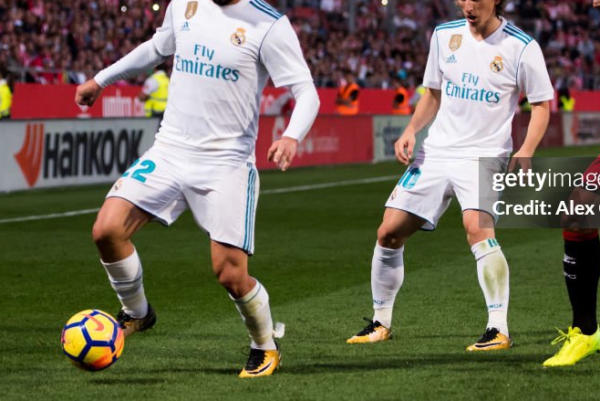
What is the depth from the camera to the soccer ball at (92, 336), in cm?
661.3
